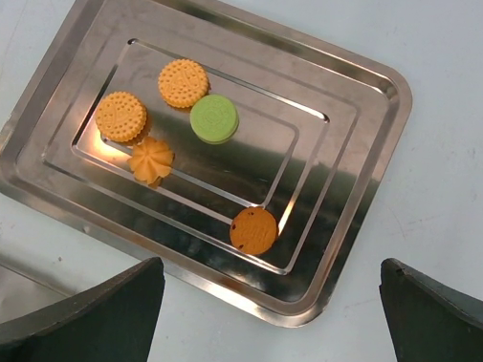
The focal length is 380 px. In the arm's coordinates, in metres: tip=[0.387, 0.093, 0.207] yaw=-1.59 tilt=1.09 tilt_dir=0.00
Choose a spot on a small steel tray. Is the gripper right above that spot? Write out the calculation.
Small steel tray: pixel (324, 111)
Where the gripper would land: (281, 285)
Offset right in the image ≈ 0.043 m
Offset up in the image ≈ 0.163 m
Image right, in the arm's axes = (cos(yaw), sin(yaw)) = (cos(-1.59), sin(-1.59)) = (-0.019, -1.000)
Image up, in the arm's axes = (-sin(yaw), cos(yaw)) = (1.000, -0.019)
Move = offset right * image right + offset up * image up = 0.043 * (-0.019, -1.000) + 0.163 * (1.000, -0.019) = (0.162, -0.046) m
Target = tip + move = (0.387, 0.093) + (0.162, -0.046) = (0.549, 0.047) m
Length of the move = sqrt(0.162^2 + (-0.046)^2) = 0.168 m
Lined up (within 0.02 m)? 0.168 >= 0.02, so no
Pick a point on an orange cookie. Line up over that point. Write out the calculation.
Orange cookie: pixel (254, 225)
Where the gripper would land: (281, 285)
Offset right in the image ≈ -0.023 m
Offset up in the image ≈ 0.052 m
Image right, in the arm's axes = (cos(yaw), sin(yaw)) = (cos(-1.59), sin(-1.59)) = (-0.019, -1.000)
Image up, in the arm's axes = (-sin(yaw), cos(yaw)) = (1.000, -0.019)
Move = offset right * image right + offset up * image up = -0.023 * (-0.019, -1.000) + 0.052 * (1.000, -0.019) = (0.052, 0.022) m
Target = tip + move = (0.387, 0.093) + (0.052, 0.022) = (0.439, 0.115) m
Length of the move = sqrt(0.052^2 + 0.022^2) = 0.056 m
Lined up before the move (within 0.02 m)? 0.056 >= 0.02, so no
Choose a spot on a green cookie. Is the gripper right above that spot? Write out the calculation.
Green cookie: pixel (214, 117)
Where the gripper would land: (281, 285)
Offset right in the image ≈ -0.061 m
Offset up in the image ≈ 0.155 m
Image right, in the arm's axes = (cos(yaw), sin(yaw)) = (cos(-1.59), sin(-1.59)) = (-0.019, -1.000)
Image up, in the arm's axes = (-sin(yaw), cos(yaw)) = (1.000, -0.019)
Move = offset right * image right + offset up * image up = -0.061 * (-0.019, -1.000) + 0.155 * (1.000, -0.019) = (0.156, 0.058) m
Target = tip + move = (0.387, 0.093) + (0.156, 0.058) = (0.543, 0.151) m
Length of the move = sqrt(0.156^2 + 0.058^2) = 0.166 m
Lined up (within 0.02 m)? 0.166 >= 0.02, so no
